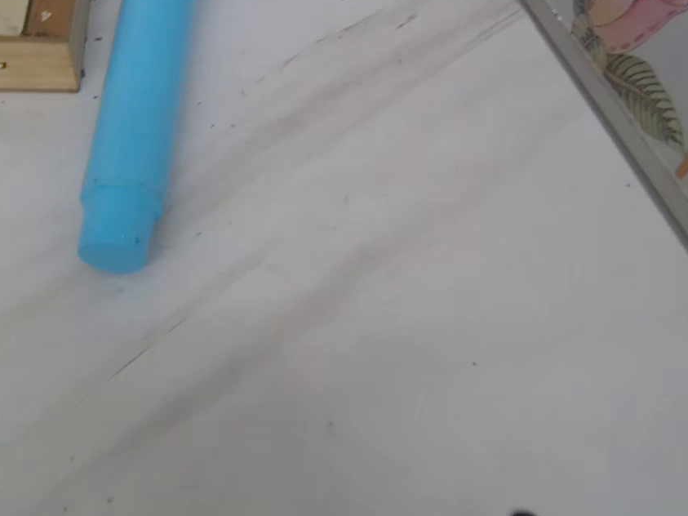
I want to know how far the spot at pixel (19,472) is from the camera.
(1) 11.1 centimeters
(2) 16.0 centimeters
(2)
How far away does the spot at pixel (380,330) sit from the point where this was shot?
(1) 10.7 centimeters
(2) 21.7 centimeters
(2)
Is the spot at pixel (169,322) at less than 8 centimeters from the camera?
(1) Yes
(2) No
(2)
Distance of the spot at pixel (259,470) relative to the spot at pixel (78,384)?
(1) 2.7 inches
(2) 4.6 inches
(1)
